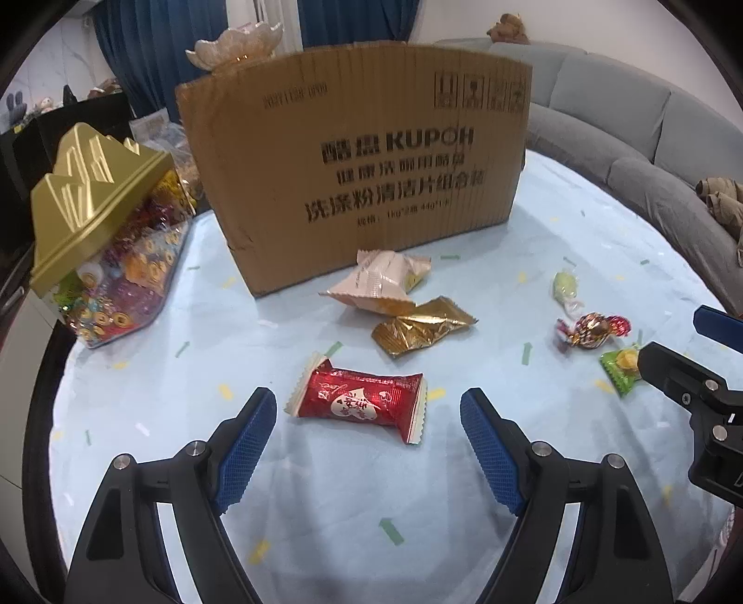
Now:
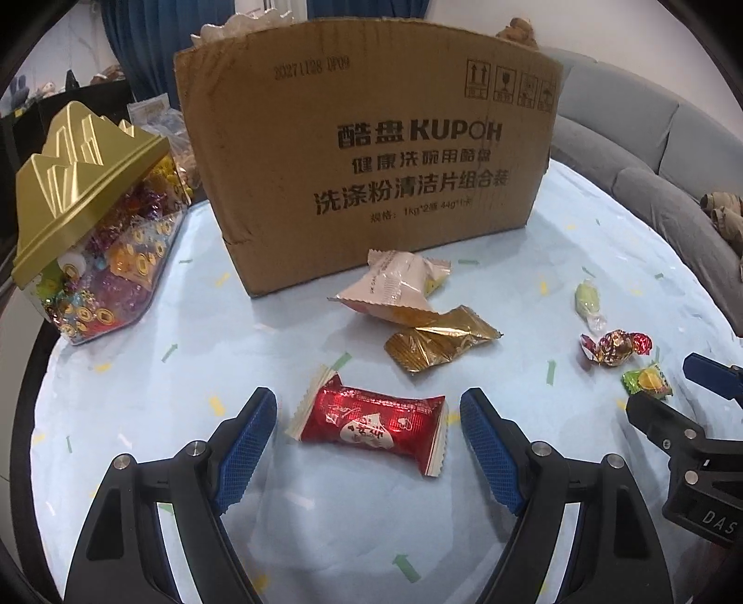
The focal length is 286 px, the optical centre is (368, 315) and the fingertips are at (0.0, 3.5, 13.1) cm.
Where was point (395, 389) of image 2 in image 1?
[378, 369]
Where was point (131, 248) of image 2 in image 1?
[143, 257]
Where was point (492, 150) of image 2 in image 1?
[465, 153]
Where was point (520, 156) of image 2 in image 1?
[494, 157]
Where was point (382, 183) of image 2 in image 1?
[364, 191]
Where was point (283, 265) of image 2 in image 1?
[282, 268]
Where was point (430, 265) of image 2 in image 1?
[410, 261]
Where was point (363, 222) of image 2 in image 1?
[350, 227]
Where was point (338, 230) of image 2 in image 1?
[328, 234]
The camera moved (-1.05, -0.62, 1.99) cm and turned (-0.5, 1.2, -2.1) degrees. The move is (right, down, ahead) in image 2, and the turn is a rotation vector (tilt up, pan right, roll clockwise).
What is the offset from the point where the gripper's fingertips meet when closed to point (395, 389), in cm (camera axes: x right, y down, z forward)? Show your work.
Same point in image 1: (378, 369)
Lens distortion: small
Without the rotation = (378, 369) rotated by (0.5, -1.2, 2.1) degrees = (370, 367)
Parallax in x = 370 - 395 = -25 px
Pixels from centre = 370 - 368 = 2 px
Depth = (focal length × move right - pixels from centre × move ahead) / parallax = (286 × (-1.05) - 2 × 1.99) / (-25) = (-300.3 - 3.98) / (-25) = -304.28 / (-25) = 12.2 cm
Right of the camera = (x - centre x) × depth / focal length = (395 - 368) × 12.2 / 286 = 1.2 cm
Down from the camera = (y - centre y) × depth / focal length = (389 - 315) × 12.2 / 286 = 3.2 cm
From the fingertips = (right, down, depth) - fingertips = (1.2, 3.2, 12.2) - (0.0, 3.5, 13.1) = (1.2, -0.3, -0.9) cm
Is that point where the fingertips would close? yes
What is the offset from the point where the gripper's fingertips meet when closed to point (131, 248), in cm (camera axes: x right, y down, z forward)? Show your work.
Same point in image 1: (143, 257)
Lens distortion: too large to triangulate
Depth ≈ 15.8 cm
Right of the camera ≈ -18.1 cm
Down from the camera ≈ -5.1 cm
From the fingertips = (right, down, depth) - fingertips = (-18.1, -5.1, 15.8) - (0.0, 3.5, 13.1) = (-18.1, -8.6, 2.7) cm
Is that point where the fingertips would close? no
